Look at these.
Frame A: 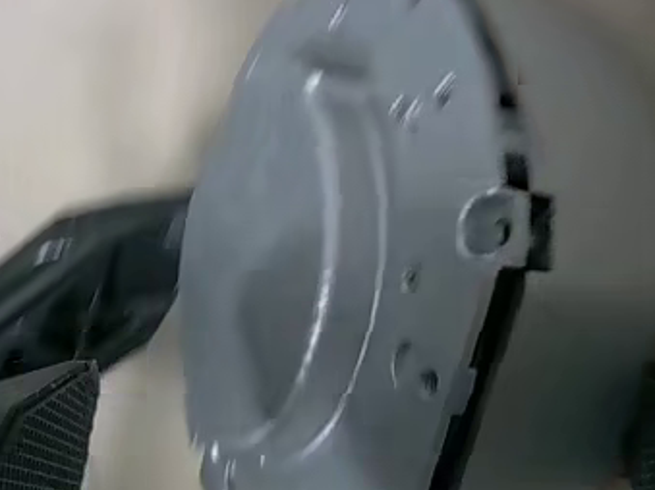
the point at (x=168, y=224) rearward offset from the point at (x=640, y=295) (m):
0.06
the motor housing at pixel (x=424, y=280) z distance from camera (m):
0.08
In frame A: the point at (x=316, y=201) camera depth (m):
0.09
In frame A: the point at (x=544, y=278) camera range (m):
0.08
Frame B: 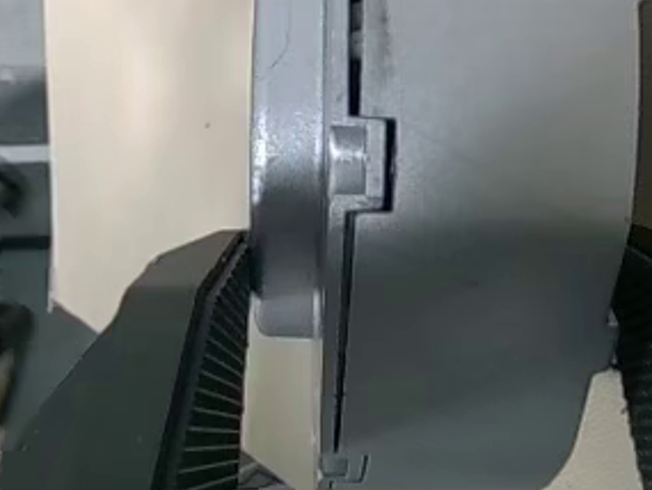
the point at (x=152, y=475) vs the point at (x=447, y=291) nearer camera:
point at (x=152, y=475)
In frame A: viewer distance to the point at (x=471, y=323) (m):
0.08
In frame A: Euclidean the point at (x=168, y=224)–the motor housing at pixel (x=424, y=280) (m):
0.07
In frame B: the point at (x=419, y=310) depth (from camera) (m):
0.09
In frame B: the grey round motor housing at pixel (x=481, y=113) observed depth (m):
0.08
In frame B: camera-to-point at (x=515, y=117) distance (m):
0.08
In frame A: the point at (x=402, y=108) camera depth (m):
0.09
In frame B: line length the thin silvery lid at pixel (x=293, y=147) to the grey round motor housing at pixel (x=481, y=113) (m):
0.02
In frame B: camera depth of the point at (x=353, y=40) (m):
0.08
